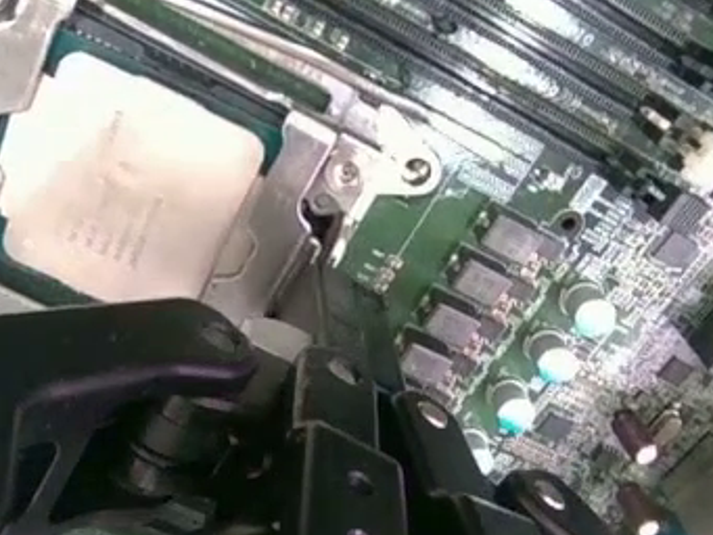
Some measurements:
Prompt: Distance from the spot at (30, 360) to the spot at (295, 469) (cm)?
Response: Straight line: 3.1 cm.

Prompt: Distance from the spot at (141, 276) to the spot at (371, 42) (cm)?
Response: Straight line: 6.1 cm.

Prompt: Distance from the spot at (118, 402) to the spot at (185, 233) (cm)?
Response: Straight line: 6.7 cm.

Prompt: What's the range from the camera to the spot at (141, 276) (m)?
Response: 0.159 m.

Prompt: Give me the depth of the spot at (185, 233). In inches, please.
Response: It's about 6.2 in away.

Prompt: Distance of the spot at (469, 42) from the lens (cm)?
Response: Estimated at 15.2 cm.

